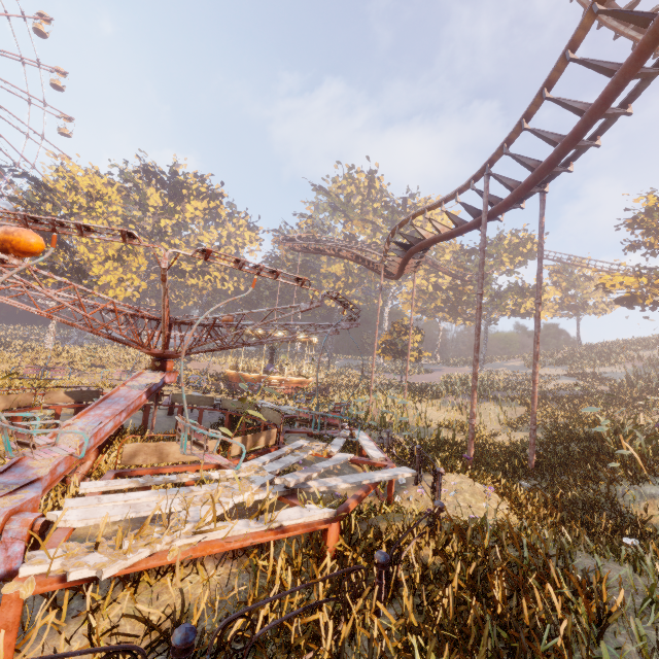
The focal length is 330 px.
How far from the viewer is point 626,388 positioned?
24.5 meters

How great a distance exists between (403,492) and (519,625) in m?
5.51

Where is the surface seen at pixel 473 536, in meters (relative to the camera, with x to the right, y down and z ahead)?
(1.97, 2.85, 4.53)

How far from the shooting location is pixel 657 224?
2511cm

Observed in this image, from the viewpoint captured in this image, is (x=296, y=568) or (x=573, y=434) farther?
(x=573, y=434)

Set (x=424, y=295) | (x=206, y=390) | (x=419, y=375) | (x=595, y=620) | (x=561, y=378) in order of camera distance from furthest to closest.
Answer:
(x=424, y=295)
(x=419, y=375)
(x=561, y=378)
(x=206, y=390)
(x=595, y=620)

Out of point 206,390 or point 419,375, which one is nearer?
point 206,390

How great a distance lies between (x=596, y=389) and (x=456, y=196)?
25157mm

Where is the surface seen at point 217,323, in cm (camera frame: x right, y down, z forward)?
(-291, -15, 857)

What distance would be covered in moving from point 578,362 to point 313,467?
4802 centimetres

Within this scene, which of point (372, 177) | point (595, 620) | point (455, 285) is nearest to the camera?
point (595, 620)

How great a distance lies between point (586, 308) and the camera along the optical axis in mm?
49000

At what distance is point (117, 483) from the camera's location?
4.53 meters

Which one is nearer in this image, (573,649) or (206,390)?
(573,649)

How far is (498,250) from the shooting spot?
44219 mm

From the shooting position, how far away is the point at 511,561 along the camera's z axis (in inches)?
155

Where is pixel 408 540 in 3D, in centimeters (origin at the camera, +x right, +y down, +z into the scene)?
(105, 280, 438)

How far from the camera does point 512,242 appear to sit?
46.4m

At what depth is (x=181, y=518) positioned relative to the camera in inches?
146

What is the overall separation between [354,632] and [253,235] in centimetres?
8011

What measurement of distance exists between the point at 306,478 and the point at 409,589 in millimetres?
1925

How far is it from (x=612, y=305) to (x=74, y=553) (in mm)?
64690

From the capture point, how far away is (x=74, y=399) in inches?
386
